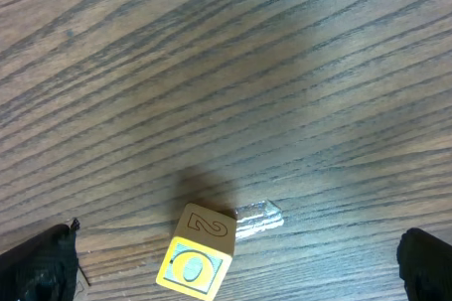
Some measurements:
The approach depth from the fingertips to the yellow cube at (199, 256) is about 4 cm.
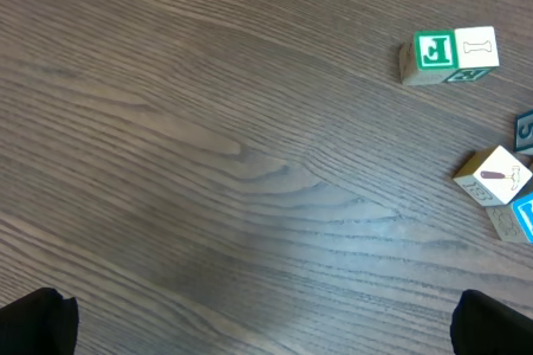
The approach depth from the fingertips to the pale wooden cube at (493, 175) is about 17 cm.
